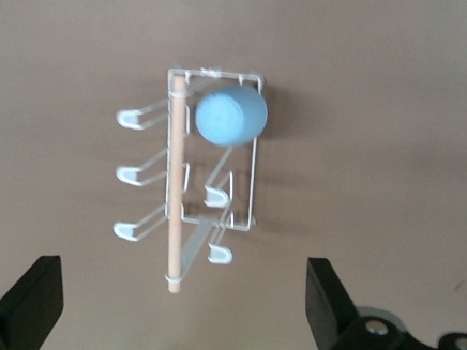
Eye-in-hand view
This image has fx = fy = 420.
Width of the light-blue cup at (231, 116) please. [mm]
around 63 mm
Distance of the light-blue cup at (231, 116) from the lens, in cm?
around 43.3 cm
